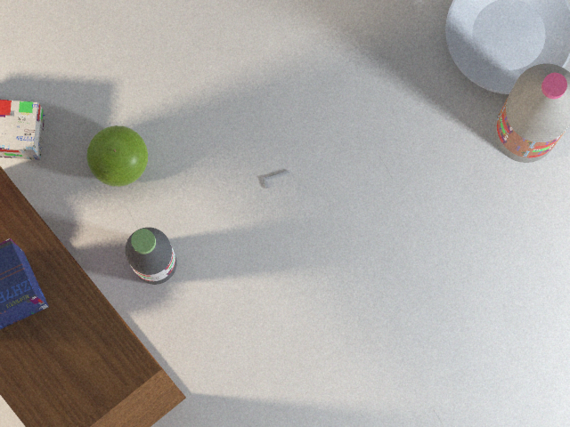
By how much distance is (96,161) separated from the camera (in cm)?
271.8

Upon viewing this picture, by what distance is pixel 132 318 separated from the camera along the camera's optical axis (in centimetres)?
275.4

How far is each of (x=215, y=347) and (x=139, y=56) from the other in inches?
16.51

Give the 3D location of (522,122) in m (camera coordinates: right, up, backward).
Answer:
(0.301, 0.116, -2.563)

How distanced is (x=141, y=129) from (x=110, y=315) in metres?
0.637

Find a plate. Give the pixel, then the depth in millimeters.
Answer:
(507, 38), 2806 millimeters

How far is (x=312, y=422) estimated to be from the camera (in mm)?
2733

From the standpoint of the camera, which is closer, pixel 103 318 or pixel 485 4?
pixel 103 318

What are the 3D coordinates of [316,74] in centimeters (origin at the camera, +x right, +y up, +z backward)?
(4.4, 19.3, -280.3)

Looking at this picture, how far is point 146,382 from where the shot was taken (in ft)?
7.222

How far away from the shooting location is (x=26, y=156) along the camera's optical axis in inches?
108.66

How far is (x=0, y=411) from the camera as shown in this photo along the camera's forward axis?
8.977ft

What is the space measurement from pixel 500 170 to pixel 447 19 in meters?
0.221

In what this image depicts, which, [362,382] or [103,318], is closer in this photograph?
[103,318]

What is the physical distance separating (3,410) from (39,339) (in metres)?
0.570

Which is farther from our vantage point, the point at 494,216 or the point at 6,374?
the point at 494,216

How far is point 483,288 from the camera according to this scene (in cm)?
276.0

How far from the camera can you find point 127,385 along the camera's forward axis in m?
2.186
